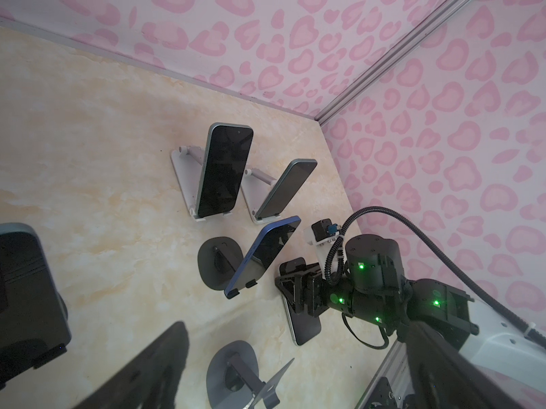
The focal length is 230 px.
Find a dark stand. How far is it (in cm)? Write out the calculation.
Location: (220, 259)
Opposite edges: (204, 282), (230, 238)
Span in pixels = √((230 - 204)² + (282 - 238)²) = 51 px
True span ≈ 8.1 cm
Depth = focal length × true span / span in pixels = 230 × 8.1 / 51 = 36.5 cm
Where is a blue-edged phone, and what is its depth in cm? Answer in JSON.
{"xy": [274, 235], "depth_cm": 28.7}
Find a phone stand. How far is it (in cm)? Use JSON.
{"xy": [235, 388], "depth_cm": 32.9}
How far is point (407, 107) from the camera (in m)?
0.680
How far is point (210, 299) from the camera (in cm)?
35.2
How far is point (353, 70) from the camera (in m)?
0.693
